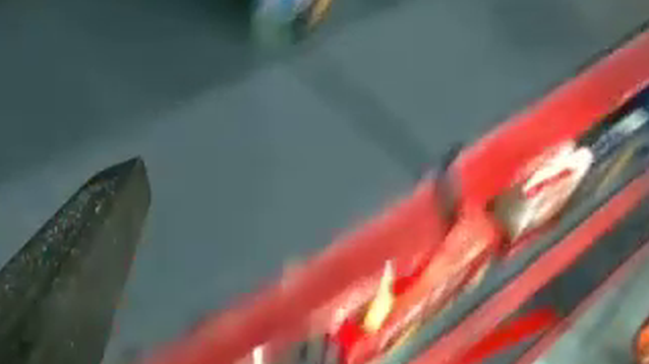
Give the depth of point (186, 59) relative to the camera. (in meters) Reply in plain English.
The distance from the camera to point (186, 59) is 0.445 meters.

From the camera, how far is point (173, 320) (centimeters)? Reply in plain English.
Point (173, 320) appears at a camera distance of 32.6 centimeters.

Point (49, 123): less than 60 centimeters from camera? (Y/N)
Y

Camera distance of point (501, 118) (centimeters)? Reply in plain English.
Along the camera's viewing axis, point (501, 118) is 44.8 centimeters out.

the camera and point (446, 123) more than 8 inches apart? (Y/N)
Y

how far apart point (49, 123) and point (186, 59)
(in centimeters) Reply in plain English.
Between point (49, 123) and point (186, 59), the distance is 9.4 centimeters.

